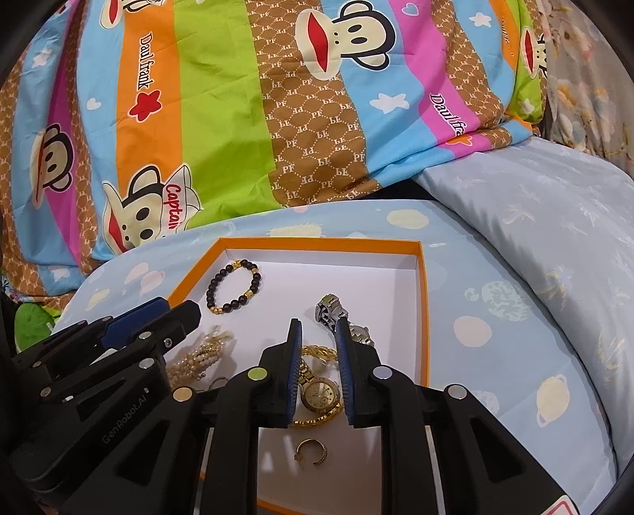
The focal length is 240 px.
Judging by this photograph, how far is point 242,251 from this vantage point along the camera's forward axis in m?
0.255

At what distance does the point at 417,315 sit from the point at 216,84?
451mm

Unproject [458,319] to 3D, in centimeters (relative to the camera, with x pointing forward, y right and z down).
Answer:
(16.3, 10.7, 4.1)

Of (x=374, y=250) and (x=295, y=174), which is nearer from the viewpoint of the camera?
(x=374, y=250)

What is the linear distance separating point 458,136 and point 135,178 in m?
0.570

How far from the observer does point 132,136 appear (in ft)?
0.948

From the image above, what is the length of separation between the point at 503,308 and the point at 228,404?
20.5 cm

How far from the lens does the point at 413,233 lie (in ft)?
0.848

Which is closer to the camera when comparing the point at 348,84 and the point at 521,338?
the point at 521,338

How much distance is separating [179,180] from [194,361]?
11.92 inches

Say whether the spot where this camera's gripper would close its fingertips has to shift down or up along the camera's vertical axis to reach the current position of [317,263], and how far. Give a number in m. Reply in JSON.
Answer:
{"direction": "up", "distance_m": 0.040}

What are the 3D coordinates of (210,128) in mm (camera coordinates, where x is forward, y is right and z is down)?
(319, -173, -220)

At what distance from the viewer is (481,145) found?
0.331 metres

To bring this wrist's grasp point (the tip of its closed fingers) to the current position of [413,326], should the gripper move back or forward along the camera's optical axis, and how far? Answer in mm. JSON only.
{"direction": "forward", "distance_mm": 38}

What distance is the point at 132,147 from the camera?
0.294m

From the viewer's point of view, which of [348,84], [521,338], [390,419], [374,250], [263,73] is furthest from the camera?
[348,84]

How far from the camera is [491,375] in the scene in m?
0.122

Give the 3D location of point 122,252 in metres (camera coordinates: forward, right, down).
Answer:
(0.351, -0.369, -0.026)

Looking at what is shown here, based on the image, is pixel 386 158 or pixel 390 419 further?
pixel 386 158

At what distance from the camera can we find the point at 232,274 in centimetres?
24.8

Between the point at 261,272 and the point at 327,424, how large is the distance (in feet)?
0.525

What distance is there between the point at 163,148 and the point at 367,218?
0.348m

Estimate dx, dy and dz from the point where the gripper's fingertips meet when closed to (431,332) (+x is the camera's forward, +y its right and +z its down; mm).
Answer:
(32, 81, 11)

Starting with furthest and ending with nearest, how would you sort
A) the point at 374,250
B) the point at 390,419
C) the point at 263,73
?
the point at 263,73 > the point at 374,250 > the point at 390,419

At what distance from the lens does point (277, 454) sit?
11.3 cm

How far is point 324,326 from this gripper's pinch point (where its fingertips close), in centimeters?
5.5

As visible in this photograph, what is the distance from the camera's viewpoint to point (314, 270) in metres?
0.233
